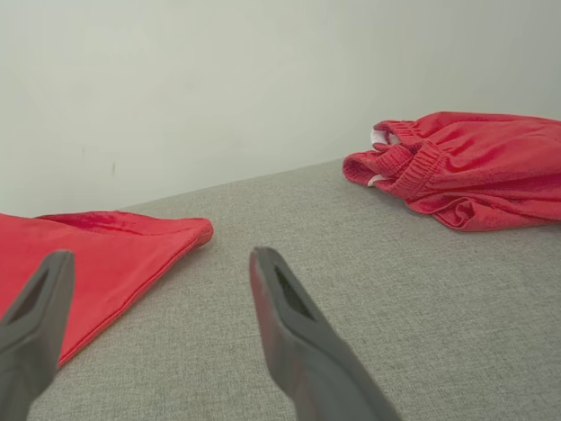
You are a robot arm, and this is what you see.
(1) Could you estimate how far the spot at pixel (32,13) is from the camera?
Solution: 51.7 cm
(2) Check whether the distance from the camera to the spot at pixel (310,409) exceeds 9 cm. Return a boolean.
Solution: false
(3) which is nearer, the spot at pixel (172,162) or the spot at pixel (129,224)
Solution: the spot at pixel (129,224)
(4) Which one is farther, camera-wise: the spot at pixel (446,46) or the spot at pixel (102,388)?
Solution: the spot at pixel (446,46)
